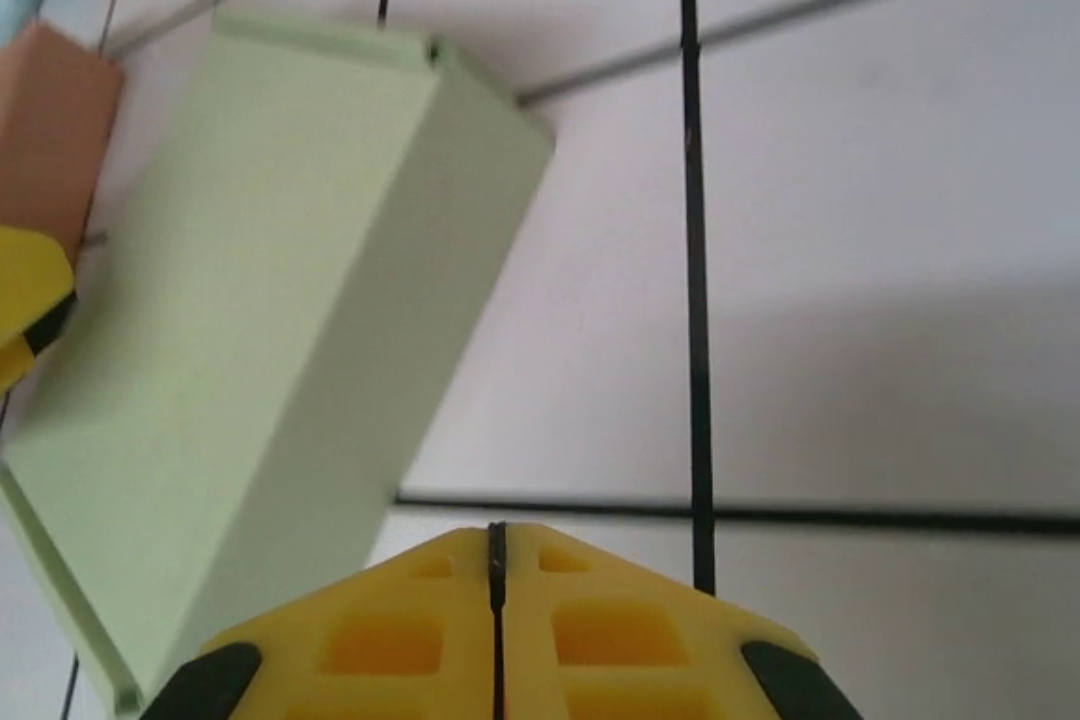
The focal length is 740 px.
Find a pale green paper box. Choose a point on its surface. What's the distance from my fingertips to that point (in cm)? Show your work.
Where the fingertips would meet: pixel (498, 567), depth ≈ 9.3 cm
Pale green paper box: pixel (249, 372), depth ≈ 15.7 cm
Ahead = object depth - fingertip depth = 15.7 - 9.3 = 6.4 cm
Right of the fingertips ≈ -5.2 cm
Down from the fingertips ≈ -1.8 cm
Distance = √(ahead² + right² + down²) = √(6.4² + (-5.2)² + (-1.8)²) = 8.4 cm
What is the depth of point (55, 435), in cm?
20.2
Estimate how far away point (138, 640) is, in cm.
15.2
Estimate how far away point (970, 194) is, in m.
0.122
